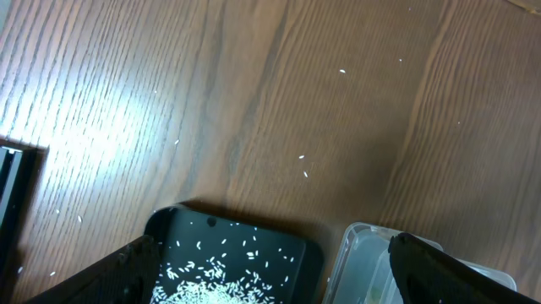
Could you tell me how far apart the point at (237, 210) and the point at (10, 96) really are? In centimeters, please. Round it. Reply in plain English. Straight line: 26 cm.
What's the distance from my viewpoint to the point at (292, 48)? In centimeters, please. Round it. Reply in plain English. About 32 cm from the camera.
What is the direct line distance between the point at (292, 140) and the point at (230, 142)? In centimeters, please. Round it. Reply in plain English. I get 7 cm.
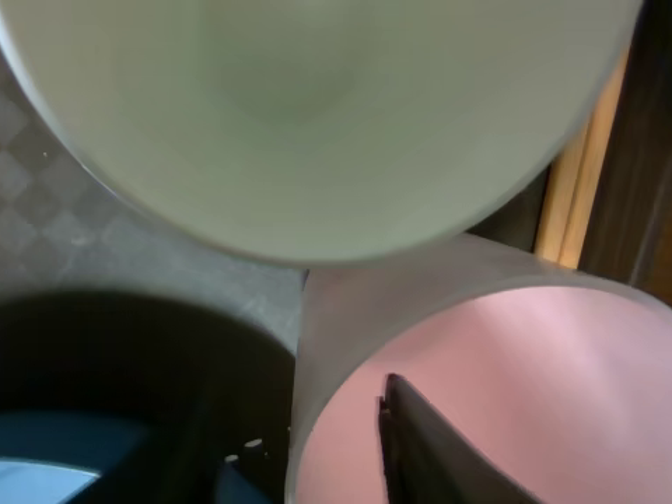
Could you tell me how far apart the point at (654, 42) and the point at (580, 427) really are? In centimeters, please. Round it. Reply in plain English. Straight line: 12 cm.
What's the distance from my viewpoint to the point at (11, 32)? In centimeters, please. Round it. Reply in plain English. About 8 cm from the camera.
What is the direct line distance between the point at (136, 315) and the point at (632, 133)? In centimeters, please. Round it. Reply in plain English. I get 18 cm.
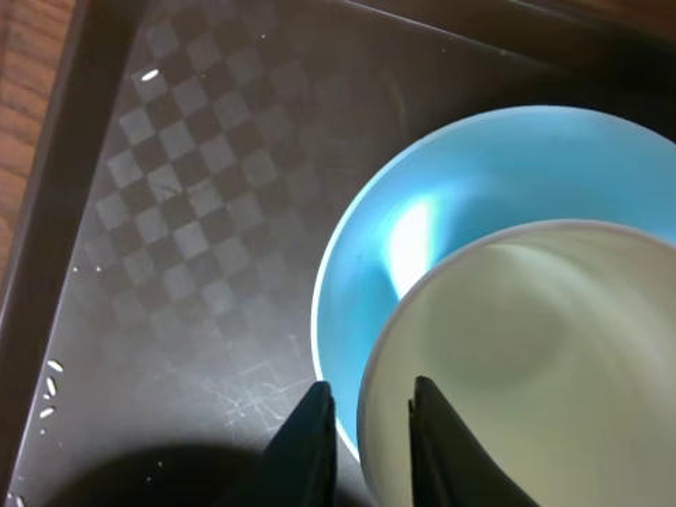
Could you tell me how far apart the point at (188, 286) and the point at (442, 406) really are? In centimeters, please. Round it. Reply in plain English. Straight line: 13 cm.
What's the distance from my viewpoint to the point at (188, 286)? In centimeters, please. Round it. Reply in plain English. About 19 cm from the camera.
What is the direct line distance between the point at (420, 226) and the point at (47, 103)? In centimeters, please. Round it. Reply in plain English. I get 16 cm.
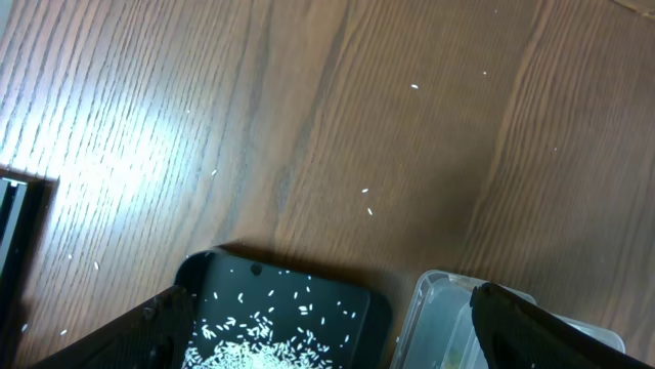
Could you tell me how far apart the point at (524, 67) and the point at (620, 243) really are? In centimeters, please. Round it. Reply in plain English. Straight line: 24 cm.
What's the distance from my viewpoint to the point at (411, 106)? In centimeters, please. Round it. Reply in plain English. About 33 cm from the camera.
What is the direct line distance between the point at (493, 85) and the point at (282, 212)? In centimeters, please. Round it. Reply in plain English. I get 25 cm.
